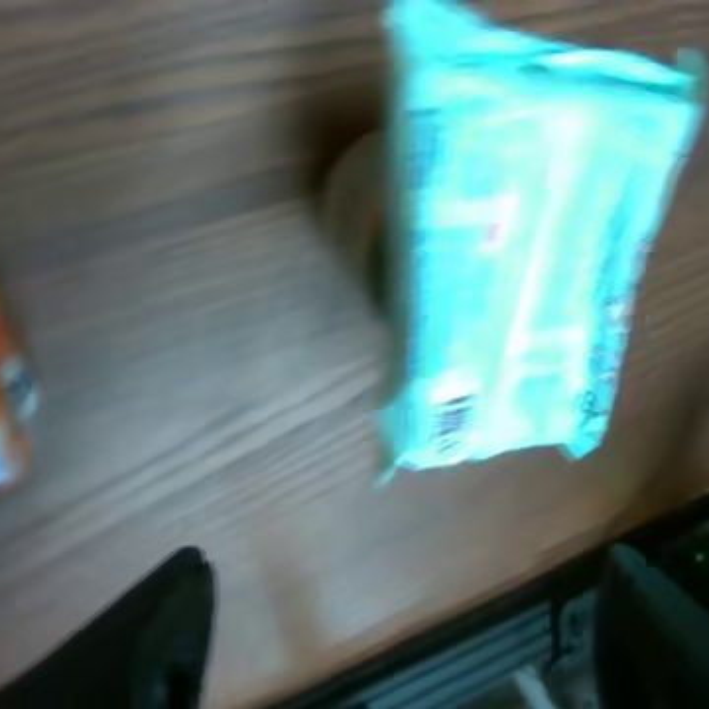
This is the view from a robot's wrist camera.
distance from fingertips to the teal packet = 3.6 inches
